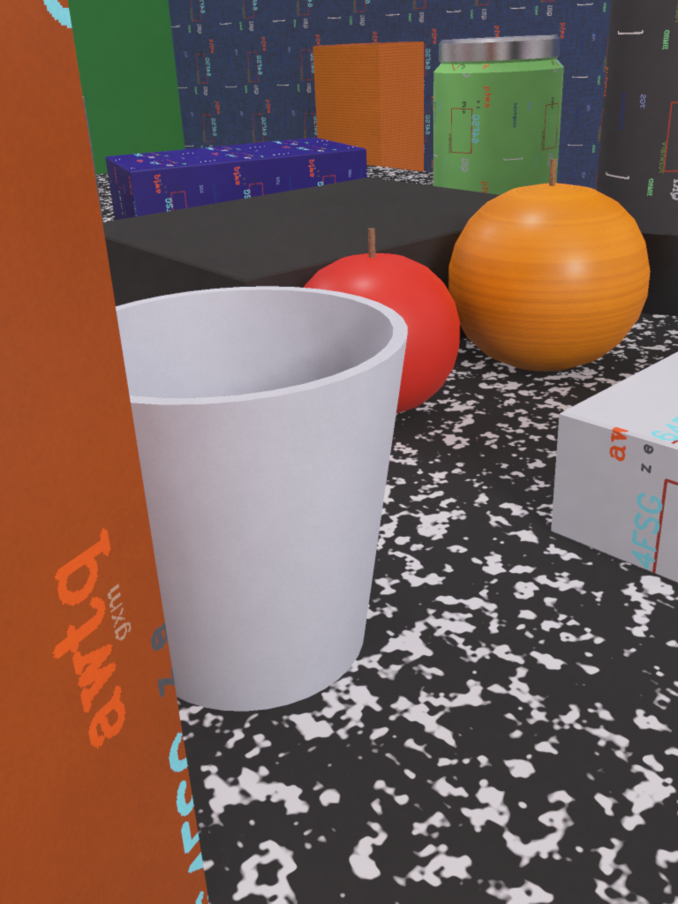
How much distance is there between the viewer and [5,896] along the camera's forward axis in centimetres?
10.6

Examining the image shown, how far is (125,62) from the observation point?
10.261ft

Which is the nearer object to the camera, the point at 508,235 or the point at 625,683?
the point at 625,683

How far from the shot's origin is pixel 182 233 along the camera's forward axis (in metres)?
0.414

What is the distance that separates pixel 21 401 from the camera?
0.095 meters

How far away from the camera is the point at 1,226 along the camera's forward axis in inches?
3.49

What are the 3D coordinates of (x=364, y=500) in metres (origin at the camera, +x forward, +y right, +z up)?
(0.181, 0.005, -0.010)

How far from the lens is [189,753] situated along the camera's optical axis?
185 millimetres

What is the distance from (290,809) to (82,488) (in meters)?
0.094

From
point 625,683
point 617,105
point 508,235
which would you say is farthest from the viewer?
point 617,105

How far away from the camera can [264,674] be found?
19.0 cm

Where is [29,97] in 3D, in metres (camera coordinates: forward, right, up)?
(0.089, -0.031, 0.036)

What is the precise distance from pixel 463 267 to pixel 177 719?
10.32 inches

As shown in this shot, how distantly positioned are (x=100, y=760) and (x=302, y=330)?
12.5cm

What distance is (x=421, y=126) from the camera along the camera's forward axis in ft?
10.284

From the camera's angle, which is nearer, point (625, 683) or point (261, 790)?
point (261, 790)

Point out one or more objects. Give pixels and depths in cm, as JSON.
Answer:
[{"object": "cup", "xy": [263, 479], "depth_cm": 16.2}]

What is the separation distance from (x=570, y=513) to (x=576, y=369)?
0.144 meters
